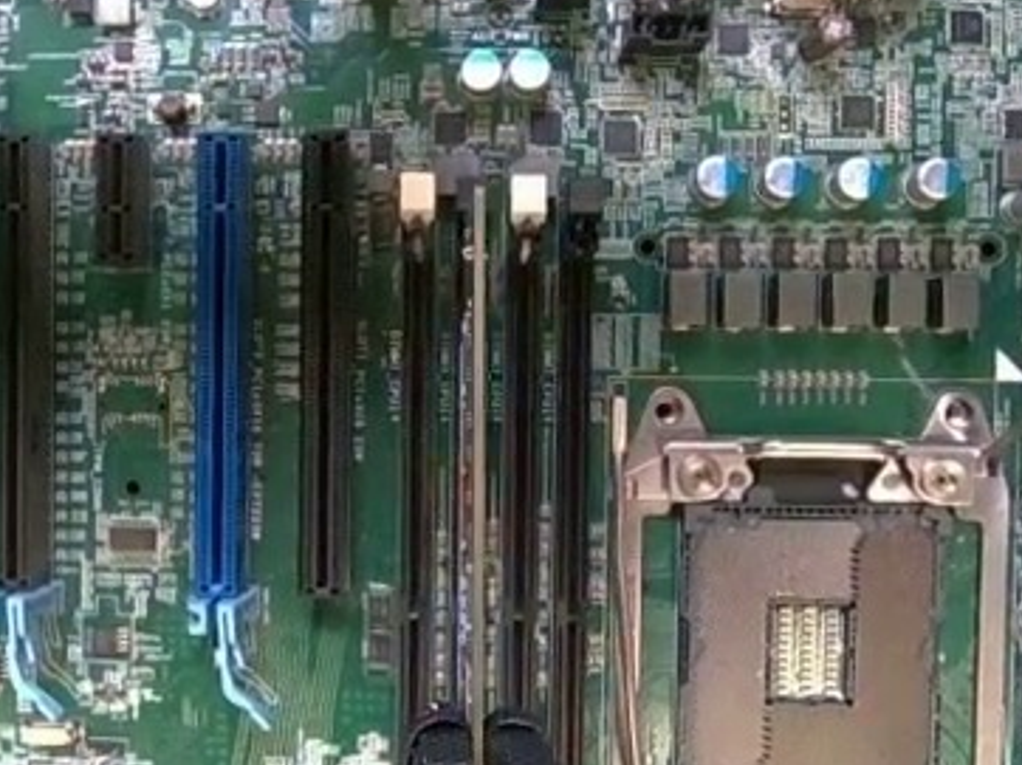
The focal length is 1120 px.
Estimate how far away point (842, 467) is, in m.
0.217
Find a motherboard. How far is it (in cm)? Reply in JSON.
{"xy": [134, 509], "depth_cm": 22.7}
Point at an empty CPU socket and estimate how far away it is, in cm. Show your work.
Location: (803, 667)
Endpoints: (630, 622), (1003, 622)
Span in pixels = 1003 - 630 = 373 px
Physical span ≈ 7.3 cm
Depth = focal length · physical span / span in pixels = 1120 · 7.3 / 373 = 21.9 cm
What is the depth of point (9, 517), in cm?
22.1
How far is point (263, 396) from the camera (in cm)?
22.4
